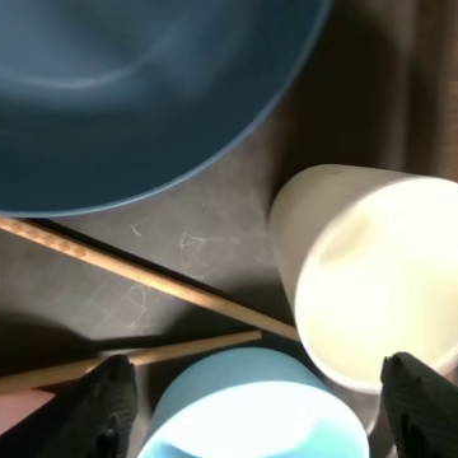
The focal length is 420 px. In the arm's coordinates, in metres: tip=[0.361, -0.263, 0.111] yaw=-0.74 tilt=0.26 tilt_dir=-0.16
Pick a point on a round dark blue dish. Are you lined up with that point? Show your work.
Round dark blue dish: at (40, 107)
Going straight down, the gripper lands at: (202, 227)
Gap right in the picture ≈ -0.065 m
Gap up in the picture ≈ 0.057 m
Picture right, in the arm's axes = (cos(yaw), sin(yaw)) = (cos(-0.74), sin(-0.74)) = (0.738, -0.674)
Picture up, in the arm's axes = (-sin(yaw), cos(yaw)) = (0.674, 0.738)
Move = gap right × picture right + gap up × picture up = -0.065 × (0.738, -0.674) + 0.057 × (0.674, 0.738) = (-0.010, 0.086) m
Goal = tip + move = (0.361, -0.263) + (-0.010, 0.086) = (0.351, -0.177) m
Length of the move = √((-0.010)² + 0.086²) = 0.087 m
Lined up (within 0.02 m)? 0.087 ≥ 0.02, so no
